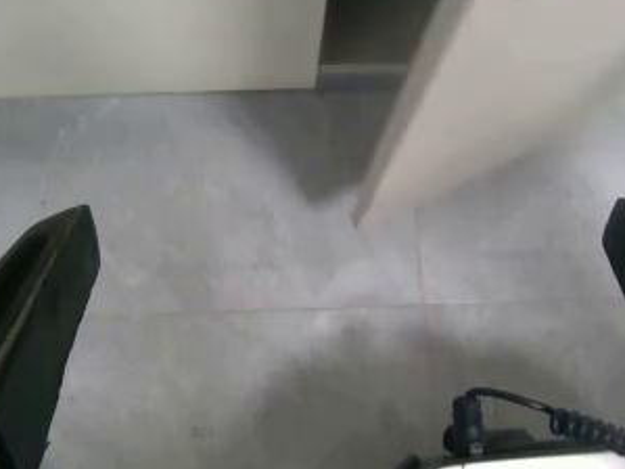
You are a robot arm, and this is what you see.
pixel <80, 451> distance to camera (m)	0.74
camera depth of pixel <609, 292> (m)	0.81
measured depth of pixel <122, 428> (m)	0.74
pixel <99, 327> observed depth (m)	0.76
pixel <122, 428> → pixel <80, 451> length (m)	0.05
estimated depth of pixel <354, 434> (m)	0.75
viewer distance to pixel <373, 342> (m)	0.78
